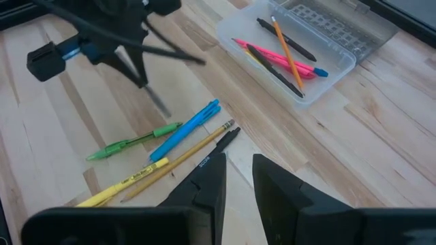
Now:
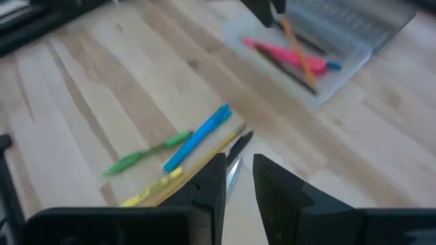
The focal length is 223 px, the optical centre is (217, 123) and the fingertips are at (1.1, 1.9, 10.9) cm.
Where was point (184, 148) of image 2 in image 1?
[171, 139]
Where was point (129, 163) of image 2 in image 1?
[114, 150]
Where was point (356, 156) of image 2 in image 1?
[336, 157]
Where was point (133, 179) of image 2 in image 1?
[118, 165]
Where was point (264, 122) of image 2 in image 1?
[251, 119]
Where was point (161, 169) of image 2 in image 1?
[146, 157]
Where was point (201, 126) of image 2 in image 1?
[190, 119]
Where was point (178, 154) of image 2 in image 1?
[165, 144]
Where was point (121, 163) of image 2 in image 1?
[107, 150]
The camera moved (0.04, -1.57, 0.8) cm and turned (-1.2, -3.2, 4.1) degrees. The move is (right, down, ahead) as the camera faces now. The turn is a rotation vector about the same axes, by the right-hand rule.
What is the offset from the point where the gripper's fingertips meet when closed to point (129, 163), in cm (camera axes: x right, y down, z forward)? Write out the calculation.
In image 1: (114, 150)
Lens distortion: small
Corrected for the turn = (114, 150) rotated by (1.2, 3.2, -4.1) degrees = (131, 151)
Shift in y = 151 − 163 = -12 px
Pixels from centre = 151 − 123 = 28 px
Depth = (focal length × move down − pixels from centre × move ahead) / shift = (223 × (-1.57) − 28 × 0.8) / (-12) = (-350.11 − 22.4) / (-12) = -372.51 / (-12) = 31.0 cm
Right of the camera ≈ -12.4 cm
Down from the camera ≈ 5.6 cm
From the fingertips = (right, down, depth) − fingertips = (-12.4, 5.6, 31.0) − (1.1, 1.9, 10.9) = (-13.5, 3.7, 20.1) cm
Between the fingers? no
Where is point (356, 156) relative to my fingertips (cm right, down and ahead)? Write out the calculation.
In image 1: (336, 157)
Lens distortion: small
Corrected for the turn = (336, 157) rotated by (1.2, 3.2, -4.1) degrees = (354, 144)
Shift in y = 144 − 156 = -12 px
Pixels from centre = 144 − 123 = 21 px
Depth = (focal length × move down − pixels from centre × move ahead) / shift = (223 × (-1.57) − 21 × 0.8) / (-12) = (-350.11 − 16.8) / (-12) = -366.91 / (-12) = 30.6 cm
Right of the camera ≈ 19.3 cm
Down from the camera ≈ 4.6 cm
From the fingertips = (right, down, depth) − fingertips = (19.3, 4.6, 30.6) − (1.1, 1.9, 10.9) = (18.2, 2.7, 19.7) cm
Between the fingers? no
